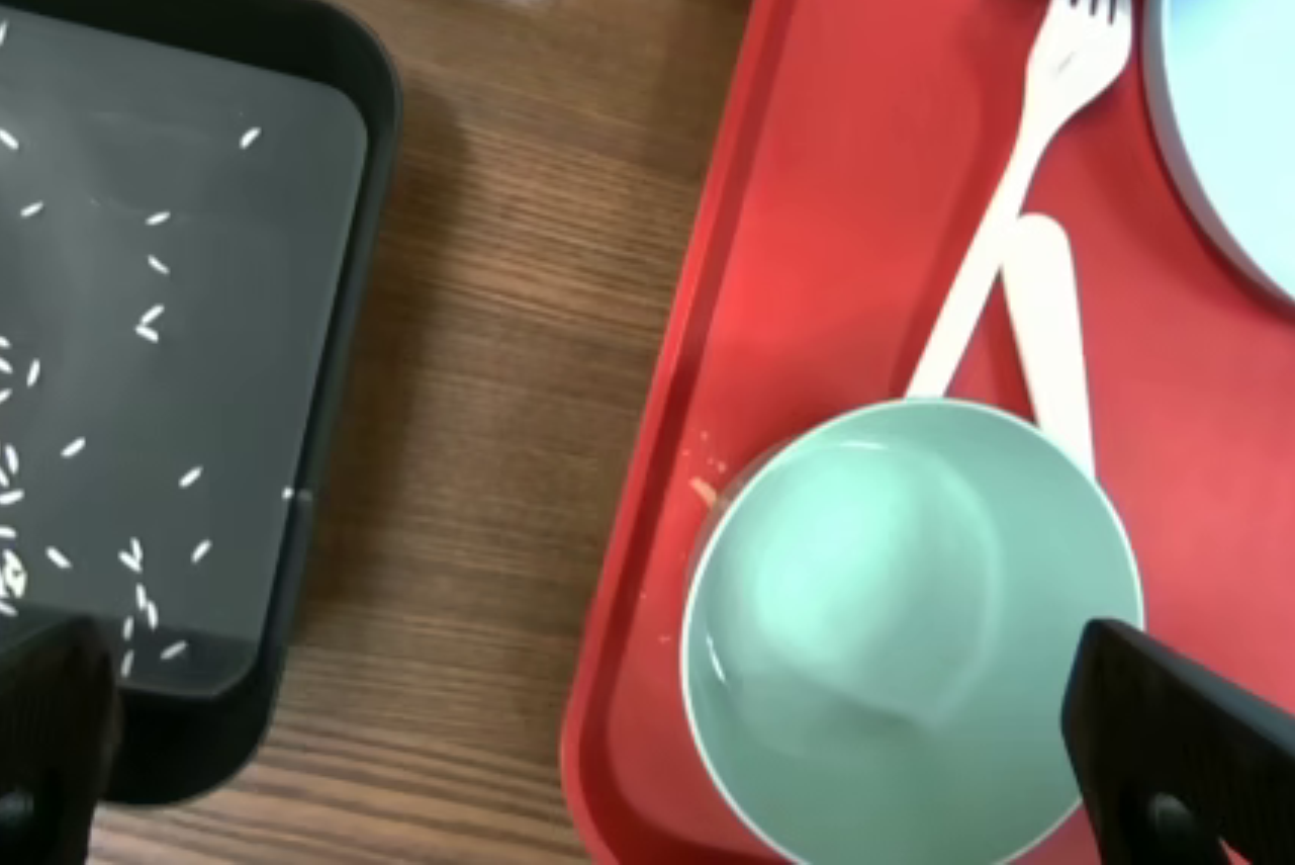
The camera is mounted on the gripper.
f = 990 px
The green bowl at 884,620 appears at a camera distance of 28cm.
